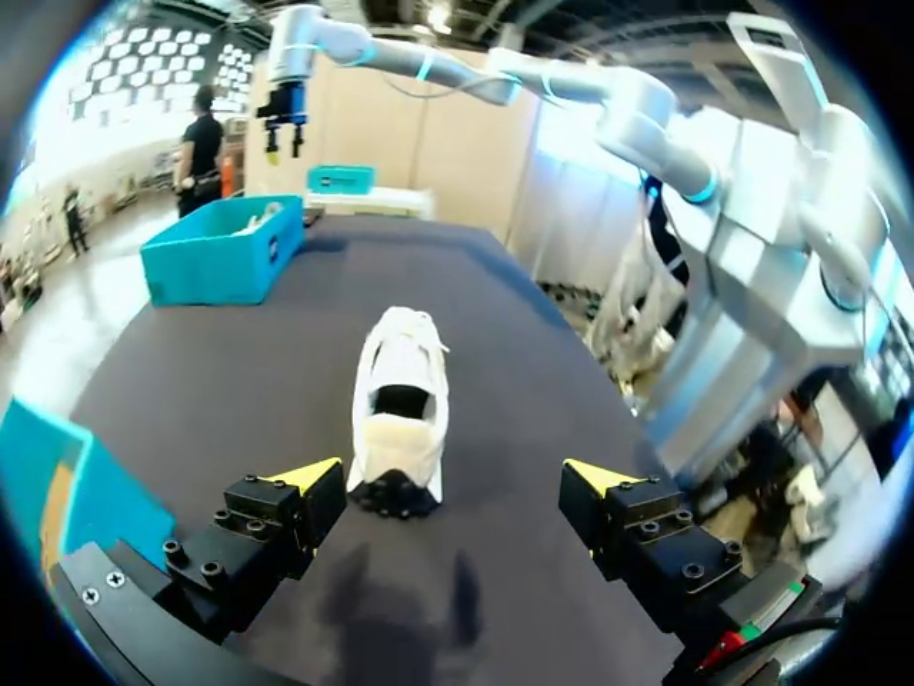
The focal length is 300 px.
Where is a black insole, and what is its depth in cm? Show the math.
Pixel: (404, 400)
Edges: (375, 397), (426, 404)
Apparent size = sqrt((426 - 375)^2 + (404 - 397)^2) = 51 px
Physical size ≈ 5.0 cm
Depth = focal length * physical size / apparent size = 300 * 5.0 / 51 = 29.4 cm
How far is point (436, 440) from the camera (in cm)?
22.7
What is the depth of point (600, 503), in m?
0.07
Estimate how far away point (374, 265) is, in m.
0.69
